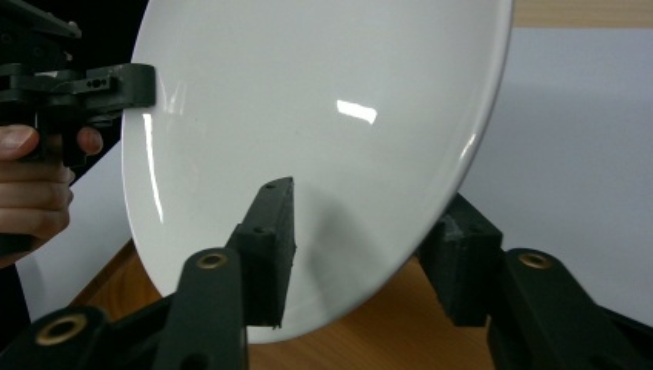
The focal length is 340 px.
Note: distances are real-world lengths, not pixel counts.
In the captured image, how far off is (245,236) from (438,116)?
50 mm

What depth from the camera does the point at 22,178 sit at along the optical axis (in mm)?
202

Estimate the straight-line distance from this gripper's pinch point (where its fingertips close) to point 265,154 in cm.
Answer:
5.2

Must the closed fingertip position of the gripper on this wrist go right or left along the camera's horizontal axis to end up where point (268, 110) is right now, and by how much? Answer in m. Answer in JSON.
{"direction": "left", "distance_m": 0.034}

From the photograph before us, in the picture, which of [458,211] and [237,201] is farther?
[237,201]

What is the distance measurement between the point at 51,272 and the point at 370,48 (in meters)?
0.453

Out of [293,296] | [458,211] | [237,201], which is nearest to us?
[458,211]

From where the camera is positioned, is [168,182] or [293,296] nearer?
[293,296]

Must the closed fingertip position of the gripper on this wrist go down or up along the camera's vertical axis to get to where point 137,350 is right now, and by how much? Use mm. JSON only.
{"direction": "down", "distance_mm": 23}

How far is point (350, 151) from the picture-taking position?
95mm

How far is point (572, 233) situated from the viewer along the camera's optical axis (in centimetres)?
19.2

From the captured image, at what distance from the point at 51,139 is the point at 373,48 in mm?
222

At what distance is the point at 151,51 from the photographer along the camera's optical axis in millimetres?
199

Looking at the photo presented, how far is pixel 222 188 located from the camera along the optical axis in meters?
0.162

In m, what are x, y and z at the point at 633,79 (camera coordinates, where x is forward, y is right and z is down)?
(0.233, 0.215, -0.073)

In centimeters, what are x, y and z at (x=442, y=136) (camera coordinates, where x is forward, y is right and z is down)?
(7.4, 2.6, -1.1)

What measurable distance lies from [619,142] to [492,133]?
75 mm

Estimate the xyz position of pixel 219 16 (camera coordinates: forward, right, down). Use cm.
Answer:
(17.4, -5.6, -8.8)

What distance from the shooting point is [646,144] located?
204mm

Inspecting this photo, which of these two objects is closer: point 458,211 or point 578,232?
point 458,211

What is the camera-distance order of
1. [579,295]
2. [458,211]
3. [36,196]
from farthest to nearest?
1. [36,196]
2. [458,211]
3. [579,295]

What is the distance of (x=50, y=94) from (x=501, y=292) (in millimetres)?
234

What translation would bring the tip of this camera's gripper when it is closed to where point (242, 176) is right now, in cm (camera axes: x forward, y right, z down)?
(4.3, -4.7, -1.0)

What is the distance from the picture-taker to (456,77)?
0.238 feet

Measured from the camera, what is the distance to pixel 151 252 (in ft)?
0.557

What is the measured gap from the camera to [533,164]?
0.739 ft

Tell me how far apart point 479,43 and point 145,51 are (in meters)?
0.199
